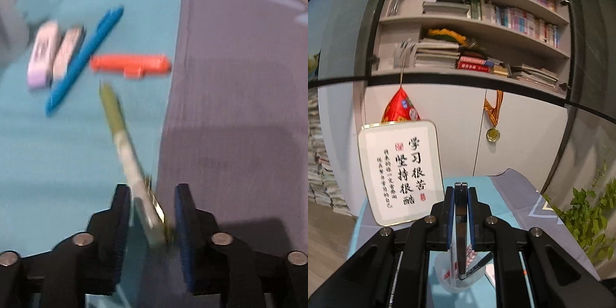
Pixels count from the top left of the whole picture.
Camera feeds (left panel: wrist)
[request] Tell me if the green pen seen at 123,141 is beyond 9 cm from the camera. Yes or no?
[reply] Yes
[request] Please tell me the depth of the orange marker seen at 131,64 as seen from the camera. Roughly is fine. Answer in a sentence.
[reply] The range from the camera to the orange marker seen at 131,64 is 19 cm.
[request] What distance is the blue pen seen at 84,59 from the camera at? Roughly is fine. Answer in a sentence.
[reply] The distance from the camera to the blue pen seen at 84,59 is 21 cm.
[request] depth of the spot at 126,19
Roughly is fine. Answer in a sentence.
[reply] The picture puts the spot at 126,19 at a depth of 23 cm.
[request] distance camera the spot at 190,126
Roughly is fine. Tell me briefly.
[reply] The spot at 190,126 is at a depth of 17 cm.
